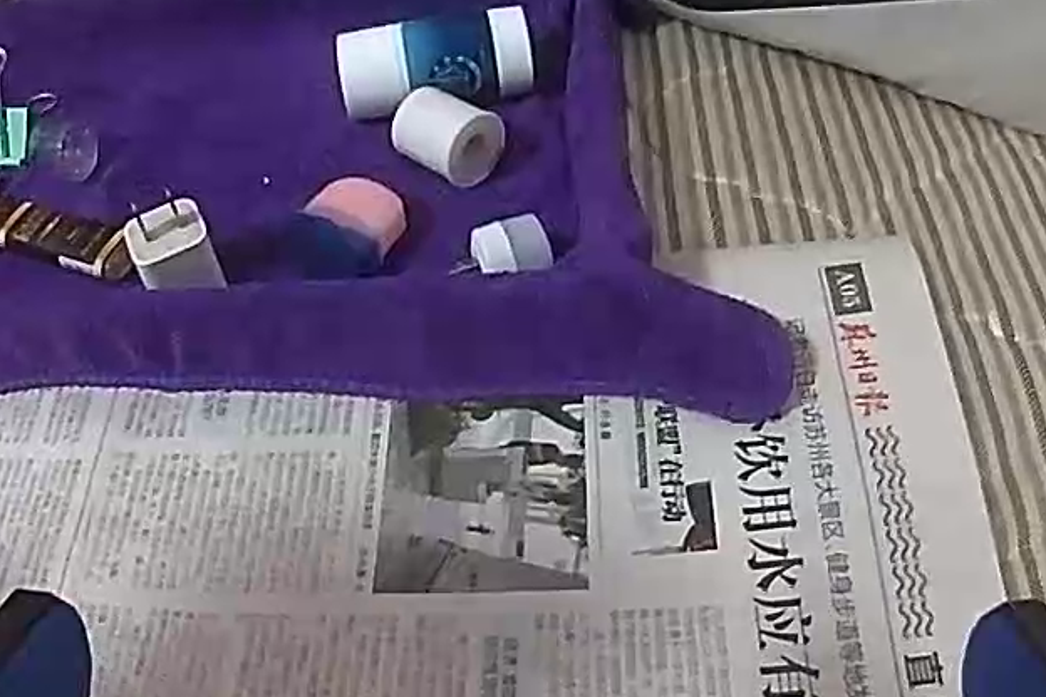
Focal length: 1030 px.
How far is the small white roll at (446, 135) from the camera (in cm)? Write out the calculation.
Real size ≈ 4.2 cm
Edges: (396, 110), (498, 161)
Size in pixels = √((498 − 396)² + (161 − 110)²) = 114 px
Depth = focal length × real size / size in pixels = 1030 × 4.2 / 114 = 37.9 cm
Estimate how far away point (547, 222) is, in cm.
36.2
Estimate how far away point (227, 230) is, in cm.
37.6
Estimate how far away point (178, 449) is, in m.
0.317
